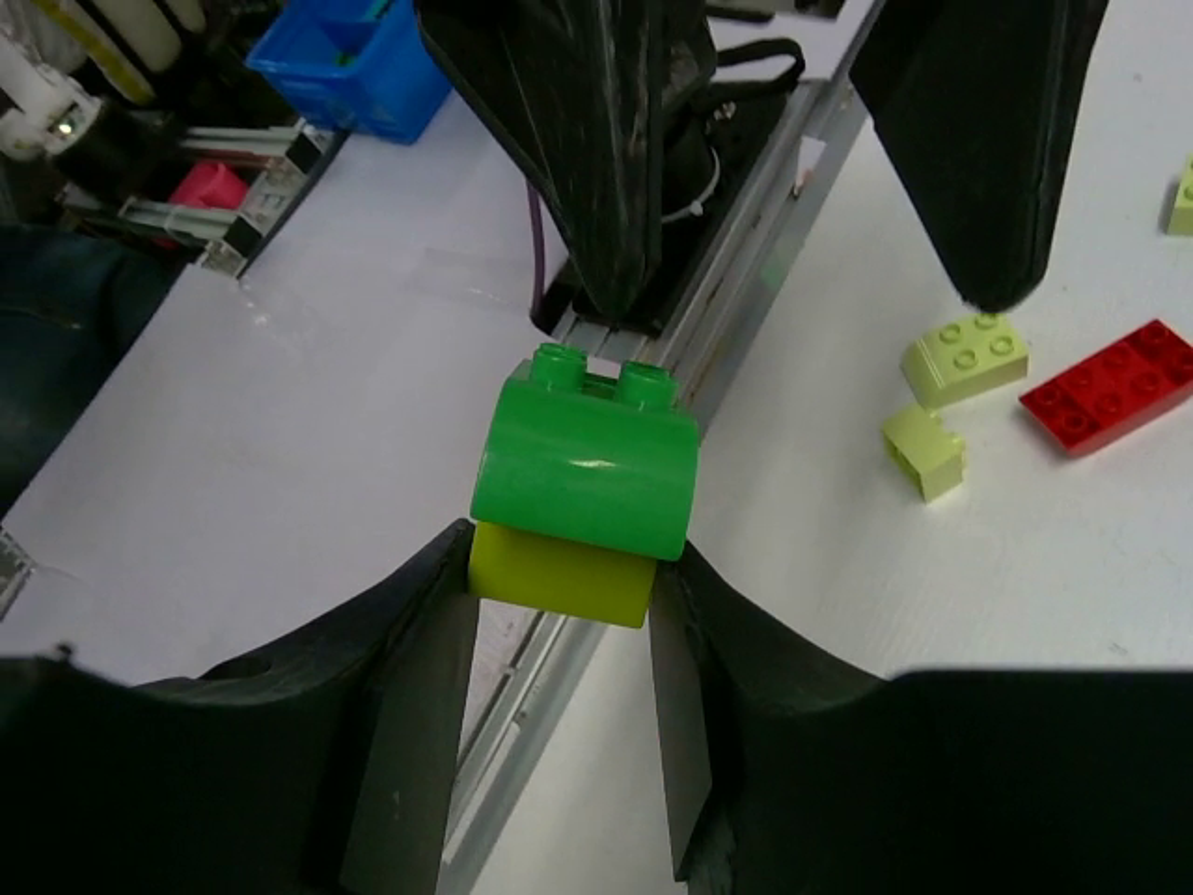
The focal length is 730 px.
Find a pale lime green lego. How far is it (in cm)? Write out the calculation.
Position in the image: (972, 355)
Edge pixels: (951, 322), (978, 394)
Apparent span = √((978 - 951)² + (394 - 322)²) = 77 px
Real span ≈ 3.6 cm
Distance from the camera = focal length × real span / apparent span = 730 × 3.6 / 77 = 34.1 cm
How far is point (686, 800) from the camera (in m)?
0.086
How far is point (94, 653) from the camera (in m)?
0.560
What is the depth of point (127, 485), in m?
0.649
